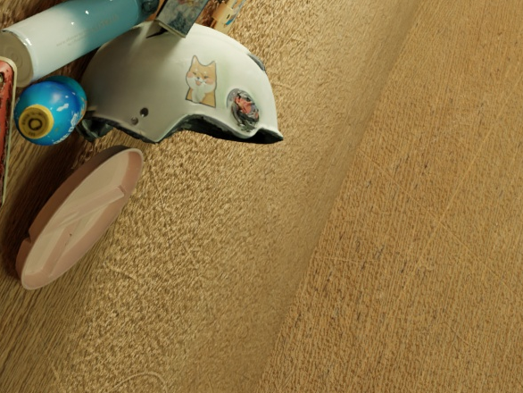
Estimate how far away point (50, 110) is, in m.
0.822
